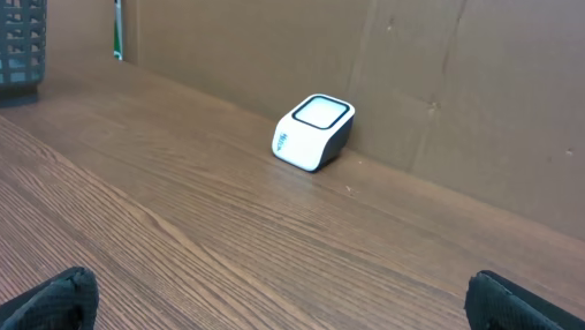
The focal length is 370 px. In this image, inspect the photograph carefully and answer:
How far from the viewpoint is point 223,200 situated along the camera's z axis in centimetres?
47.1

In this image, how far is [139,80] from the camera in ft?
2.78

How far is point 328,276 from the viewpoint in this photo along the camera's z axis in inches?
14.98

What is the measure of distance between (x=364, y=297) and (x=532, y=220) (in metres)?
0.35

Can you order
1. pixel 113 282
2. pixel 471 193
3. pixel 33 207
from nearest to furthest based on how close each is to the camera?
pixel 113 282
pixel 33 207
pixel 471 193

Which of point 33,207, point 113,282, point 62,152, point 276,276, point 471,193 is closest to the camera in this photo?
point 113,282

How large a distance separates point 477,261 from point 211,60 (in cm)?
66.8

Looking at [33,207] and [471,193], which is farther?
[471,193]

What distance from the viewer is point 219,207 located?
0.45 m

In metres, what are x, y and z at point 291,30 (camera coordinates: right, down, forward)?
(-0.001, -0.253, 0.694)

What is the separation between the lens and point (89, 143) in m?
0.54

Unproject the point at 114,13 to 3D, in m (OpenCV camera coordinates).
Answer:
(-0.512, -0.436, 1.050)

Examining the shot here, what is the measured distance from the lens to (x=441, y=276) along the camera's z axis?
408mm

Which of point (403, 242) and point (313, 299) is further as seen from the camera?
point (403, 242)

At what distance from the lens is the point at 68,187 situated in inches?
17.24

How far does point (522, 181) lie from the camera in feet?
1.80

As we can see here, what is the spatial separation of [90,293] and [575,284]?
52.3 cm

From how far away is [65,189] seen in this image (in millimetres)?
432

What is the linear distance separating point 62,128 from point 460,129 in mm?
614

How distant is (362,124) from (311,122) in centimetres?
12.8

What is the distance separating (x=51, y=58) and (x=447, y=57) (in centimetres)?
88.8

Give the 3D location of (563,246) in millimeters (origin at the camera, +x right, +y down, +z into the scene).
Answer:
(366, 109, 505)

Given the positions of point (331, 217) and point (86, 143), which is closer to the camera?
point (331, 217)
